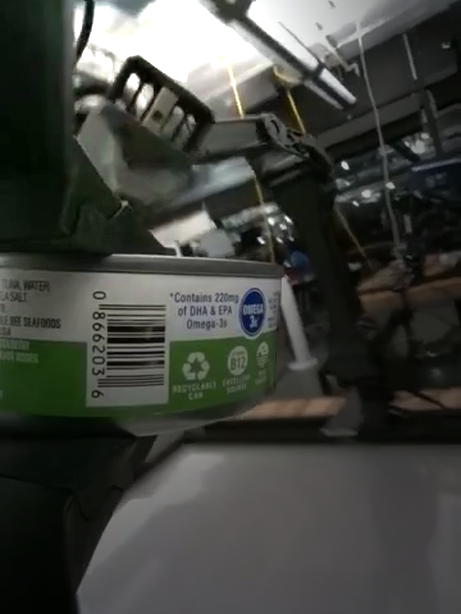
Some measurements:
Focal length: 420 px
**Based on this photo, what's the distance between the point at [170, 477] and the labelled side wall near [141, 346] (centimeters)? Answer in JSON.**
{"estimate_cm": 65.8}

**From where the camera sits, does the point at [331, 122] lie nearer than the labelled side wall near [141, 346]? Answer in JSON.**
{"estimate": false}

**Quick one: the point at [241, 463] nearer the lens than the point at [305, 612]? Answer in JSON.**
{"estimate": false}

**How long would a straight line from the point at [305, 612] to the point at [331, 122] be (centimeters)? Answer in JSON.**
{"estimate_cm": 401.3}

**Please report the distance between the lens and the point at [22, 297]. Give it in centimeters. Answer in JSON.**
{"estimate_cm": 7.7}

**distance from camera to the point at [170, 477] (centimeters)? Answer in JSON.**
{"estimate_cm": 67.7}

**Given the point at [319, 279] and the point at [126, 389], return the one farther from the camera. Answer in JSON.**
{"estimate": "point at [319, 279]"}

